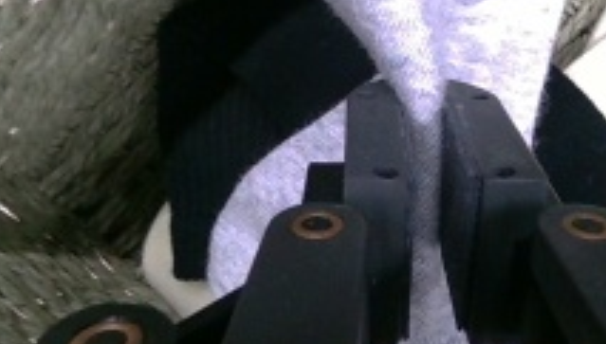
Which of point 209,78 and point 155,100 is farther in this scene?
point 155,100

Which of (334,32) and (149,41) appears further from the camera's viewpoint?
(149,41)

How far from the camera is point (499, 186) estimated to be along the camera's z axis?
0.081 meters

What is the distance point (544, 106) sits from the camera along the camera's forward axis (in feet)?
0.572

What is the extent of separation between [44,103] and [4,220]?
3.3 cm

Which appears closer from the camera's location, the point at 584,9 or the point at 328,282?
the point at 328,282

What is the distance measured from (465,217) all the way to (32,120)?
0.458 feet

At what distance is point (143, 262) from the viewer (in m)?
0.205

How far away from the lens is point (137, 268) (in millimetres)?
209

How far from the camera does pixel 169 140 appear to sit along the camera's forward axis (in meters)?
0.185

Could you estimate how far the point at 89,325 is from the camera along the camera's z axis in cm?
6.6

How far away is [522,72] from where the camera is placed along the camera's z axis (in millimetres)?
136

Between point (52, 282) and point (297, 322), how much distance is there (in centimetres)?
12.4

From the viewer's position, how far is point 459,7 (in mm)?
135

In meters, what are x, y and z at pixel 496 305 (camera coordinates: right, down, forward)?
(0.027, 0.019, 0.085)

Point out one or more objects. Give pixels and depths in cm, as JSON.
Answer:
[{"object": "black sock", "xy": [240, 92], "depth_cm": 17.7}]

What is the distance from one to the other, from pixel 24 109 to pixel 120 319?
4.94 inches

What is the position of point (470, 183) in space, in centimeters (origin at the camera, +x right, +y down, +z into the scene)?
(2.3, 0.2, 8.4)
